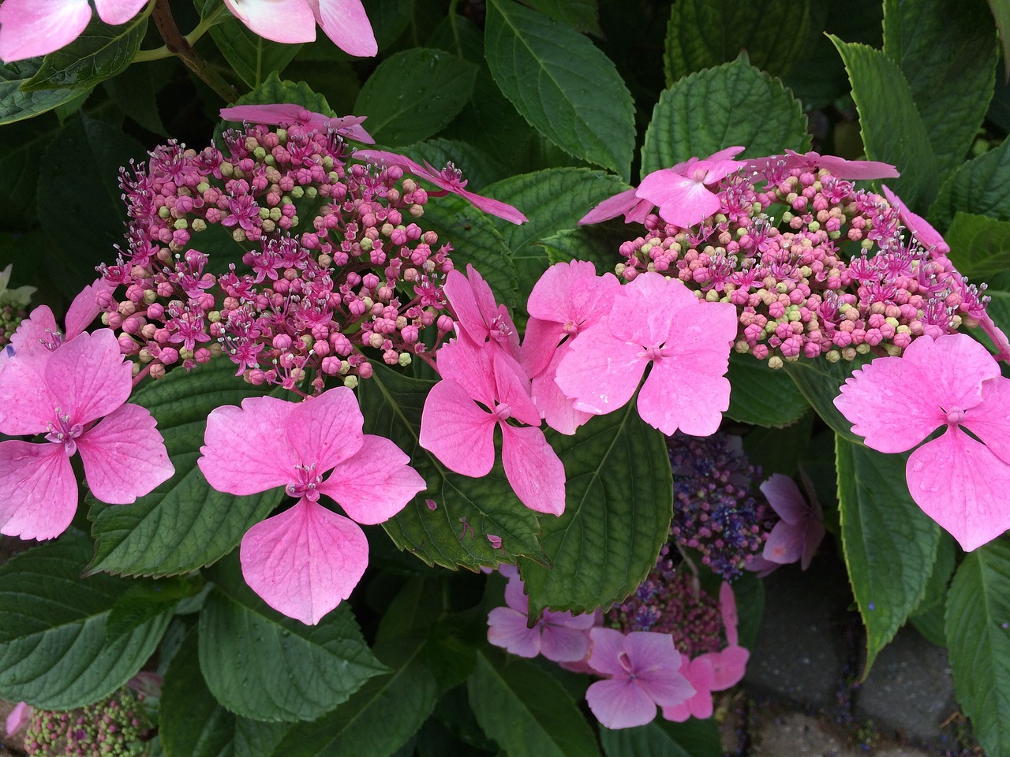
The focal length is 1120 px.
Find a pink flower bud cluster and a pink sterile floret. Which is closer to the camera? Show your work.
Pink flower bud cluster: at (811, 267), depth ≈ 23.3 cm
Pink sterile floret: at (299, 465), depth ≈ 21.0 cm
Depths: 21.0 < 23.3
Answer: pink sterile floret
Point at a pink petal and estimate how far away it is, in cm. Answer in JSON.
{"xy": [304, 561], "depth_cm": 20.8}
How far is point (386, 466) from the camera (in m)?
0.212
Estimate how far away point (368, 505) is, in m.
0.208
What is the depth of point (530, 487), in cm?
21.6
